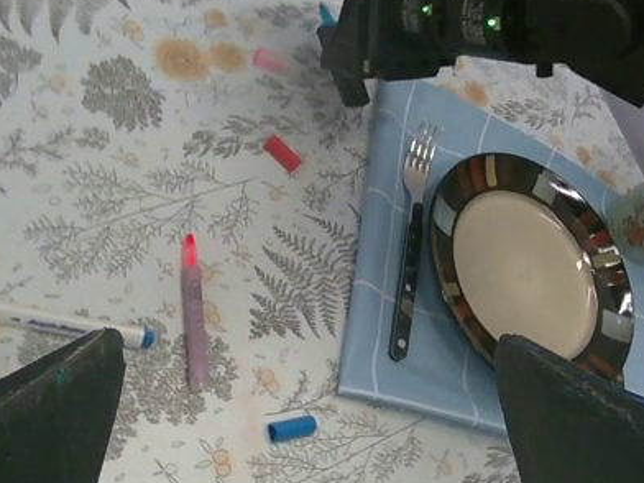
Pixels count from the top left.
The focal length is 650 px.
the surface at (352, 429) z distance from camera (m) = 0.438
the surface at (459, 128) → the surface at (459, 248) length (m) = 0.126
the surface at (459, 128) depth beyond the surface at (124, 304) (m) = 0.196
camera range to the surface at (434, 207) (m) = 0.516
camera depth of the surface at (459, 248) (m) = 0.534
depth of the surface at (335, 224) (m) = 0.503
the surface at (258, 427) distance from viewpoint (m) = 0.408
